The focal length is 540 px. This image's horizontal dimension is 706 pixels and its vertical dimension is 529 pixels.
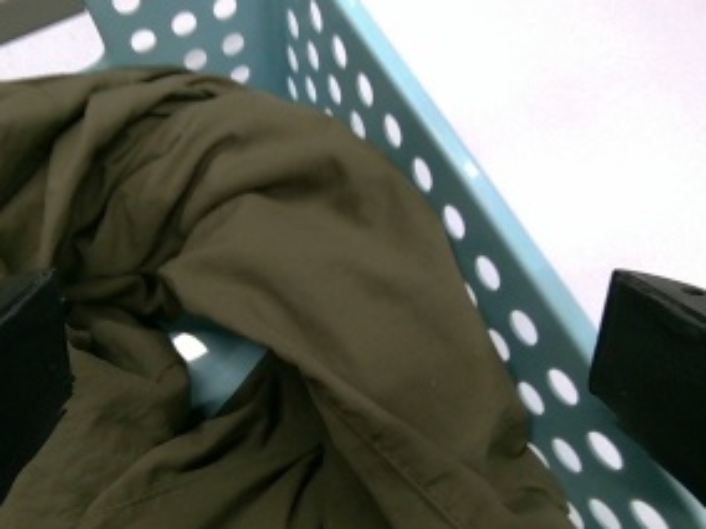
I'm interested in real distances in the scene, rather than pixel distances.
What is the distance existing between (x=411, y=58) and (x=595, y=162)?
8.6cm

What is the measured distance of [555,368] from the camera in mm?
123

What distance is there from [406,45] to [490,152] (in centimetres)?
6.2

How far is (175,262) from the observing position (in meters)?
0.133

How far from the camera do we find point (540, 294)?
0.384 feet

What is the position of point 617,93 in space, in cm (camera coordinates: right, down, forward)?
(10.8, -7.0, 23.7)

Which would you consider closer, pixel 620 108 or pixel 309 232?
pixel 309 232

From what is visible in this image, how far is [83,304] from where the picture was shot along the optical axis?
17.2 cm

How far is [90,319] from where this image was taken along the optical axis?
169 mm

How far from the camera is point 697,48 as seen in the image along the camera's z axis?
0.248 metres

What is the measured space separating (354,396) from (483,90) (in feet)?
0.549

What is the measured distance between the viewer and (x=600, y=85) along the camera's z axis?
23.8 centimetres

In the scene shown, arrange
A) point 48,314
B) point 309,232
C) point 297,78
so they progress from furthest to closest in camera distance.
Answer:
point 297,78, point 309,232, point 48,314

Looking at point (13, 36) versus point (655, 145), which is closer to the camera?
point (13, 36)

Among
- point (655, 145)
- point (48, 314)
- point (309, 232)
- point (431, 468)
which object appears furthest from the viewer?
point (655, 145)

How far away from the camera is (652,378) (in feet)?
0.276

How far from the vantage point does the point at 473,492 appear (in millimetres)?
108

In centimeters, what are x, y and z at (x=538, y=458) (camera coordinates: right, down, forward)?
(4.6, 4.9, 14.1)

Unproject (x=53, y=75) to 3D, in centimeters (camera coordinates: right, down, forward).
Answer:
(-9.0, -5.7, 15.4)

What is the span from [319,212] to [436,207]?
0.099ft

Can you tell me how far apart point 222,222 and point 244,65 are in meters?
0.087

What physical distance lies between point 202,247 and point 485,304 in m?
0.073

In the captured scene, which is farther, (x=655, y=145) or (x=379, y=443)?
(x=655, y=145)
